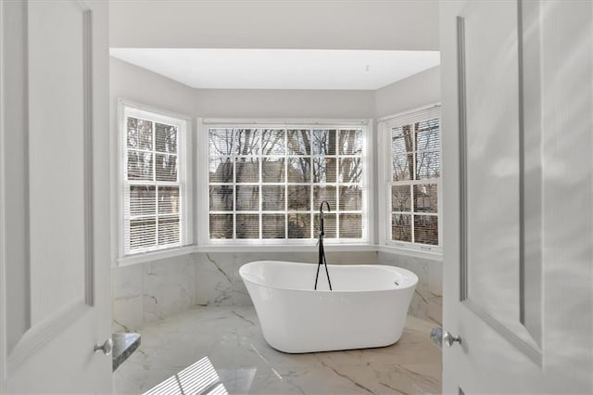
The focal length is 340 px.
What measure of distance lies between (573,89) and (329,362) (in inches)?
102

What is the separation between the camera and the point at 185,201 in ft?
12.6

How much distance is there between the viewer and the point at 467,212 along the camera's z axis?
2.63ft

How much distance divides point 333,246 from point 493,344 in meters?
3.26

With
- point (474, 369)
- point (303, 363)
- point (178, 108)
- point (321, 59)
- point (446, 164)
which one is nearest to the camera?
point (474, 369)

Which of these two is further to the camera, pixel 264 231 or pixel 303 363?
pixel 264 231

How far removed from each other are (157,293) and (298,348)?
1.62m

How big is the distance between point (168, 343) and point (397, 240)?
2.51 meters

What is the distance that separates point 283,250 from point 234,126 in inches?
61.0

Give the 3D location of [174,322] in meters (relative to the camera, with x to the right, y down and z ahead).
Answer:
(-1.23, 1.25, 3.43)

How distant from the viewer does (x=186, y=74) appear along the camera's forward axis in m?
3.47

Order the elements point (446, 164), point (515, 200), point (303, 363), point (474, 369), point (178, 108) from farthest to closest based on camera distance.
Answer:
point (178, 108) > point (303, 363) > point (446, 164) > point (474, 369) > point (515, 200)

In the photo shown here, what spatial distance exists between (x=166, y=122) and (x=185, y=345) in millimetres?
2229

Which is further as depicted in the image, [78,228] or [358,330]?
[358,330]

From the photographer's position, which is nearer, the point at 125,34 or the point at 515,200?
the point at 515,200

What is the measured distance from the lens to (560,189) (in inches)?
18.1

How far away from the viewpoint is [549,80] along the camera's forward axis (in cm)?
48

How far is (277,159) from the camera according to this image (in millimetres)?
4008

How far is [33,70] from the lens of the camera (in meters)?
0.59

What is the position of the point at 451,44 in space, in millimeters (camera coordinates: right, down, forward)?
(399, -392, 877)

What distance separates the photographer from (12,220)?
0.53 metres

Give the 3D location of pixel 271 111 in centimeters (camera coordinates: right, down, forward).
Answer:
(-29, -100, 398)

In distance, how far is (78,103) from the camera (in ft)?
2.52
